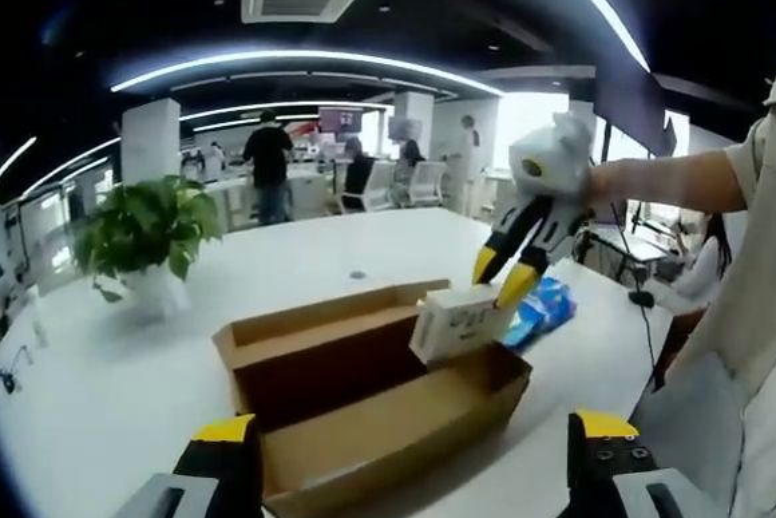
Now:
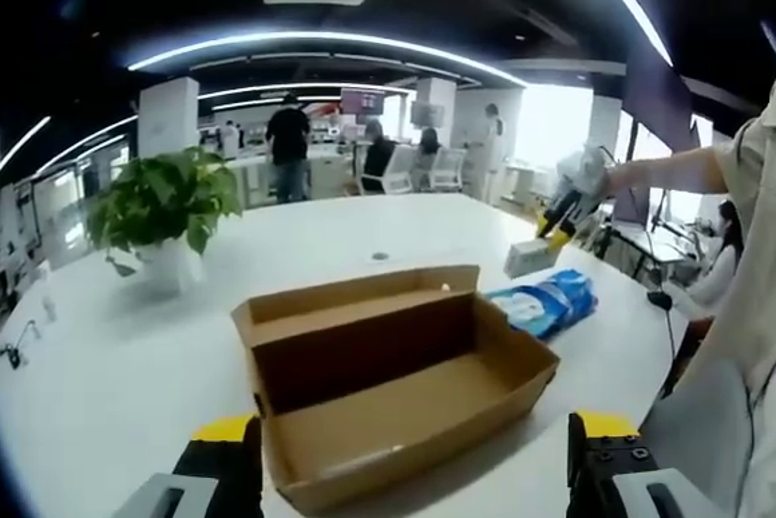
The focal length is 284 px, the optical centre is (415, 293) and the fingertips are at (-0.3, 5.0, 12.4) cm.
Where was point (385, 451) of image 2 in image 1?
[365, 462]
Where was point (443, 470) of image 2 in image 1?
[423, 481]
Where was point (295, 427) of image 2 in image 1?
[277, 445]
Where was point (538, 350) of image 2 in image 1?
[511, 359]
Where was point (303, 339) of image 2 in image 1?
[283, 360]
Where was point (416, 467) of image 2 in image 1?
[397, 477]
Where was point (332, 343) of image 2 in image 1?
[311, 362]
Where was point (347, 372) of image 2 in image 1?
[326, 390]
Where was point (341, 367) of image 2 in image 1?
[320, 385]
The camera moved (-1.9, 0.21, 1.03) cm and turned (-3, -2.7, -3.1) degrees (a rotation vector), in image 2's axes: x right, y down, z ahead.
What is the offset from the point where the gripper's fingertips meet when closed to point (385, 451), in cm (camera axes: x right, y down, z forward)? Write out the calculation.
Match in image 1: (365, 462)
Lens distortion: too large to triangulate
Estimated depth ≈ 25.6 cm
Right of the camera ≈ -3.1 cm
Down from the camera ≈ 16.1 cm
Offset = (right, down, depth) − fingertips = (-3.1, 16.1, 25.6) − (-0.3, 5.0, 12.4) = (-2.8, 11.1, 13.2) cm
Between the fingers? no
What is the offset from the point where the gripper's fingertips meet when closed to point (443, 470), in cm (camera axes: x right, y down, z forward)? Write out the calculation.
Match in image 1: (423, 481)
Lens distortion: too large to triangulate
Estimated depth ≈ 24.5 cm
Right of the camera ≈ 2.8 cm
Down from the camera ≈ 17.8 cm
Offset = (right, down, depth) − fingertips = (2.8, 17.8, 24.5) − (-0.3, 5.0, 12.4) = (3.1, 12.8, 12.1) cm
Between the fingers? no
